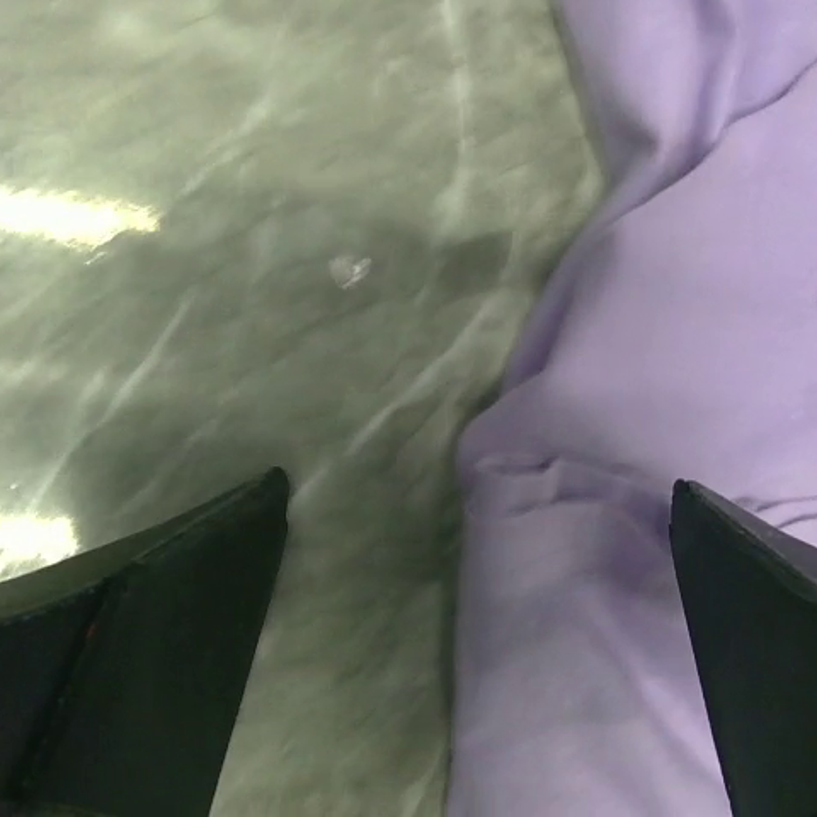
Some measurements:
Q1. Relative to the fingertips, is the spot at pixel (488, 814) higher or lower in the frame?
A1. The spot at pixel (488, 814) is lower in the frame.

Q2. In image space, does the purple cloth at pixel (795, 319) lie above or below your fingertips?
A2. The purple cloth at pixel (795, 319) appears above the fingertips in the image.

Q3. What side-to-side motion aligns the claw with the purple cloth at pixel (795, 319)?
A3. 9.3 cm to the right, more or less.

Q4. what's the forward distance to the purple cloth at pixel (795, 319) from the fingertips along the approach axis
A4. Around 6.8 cm forward.

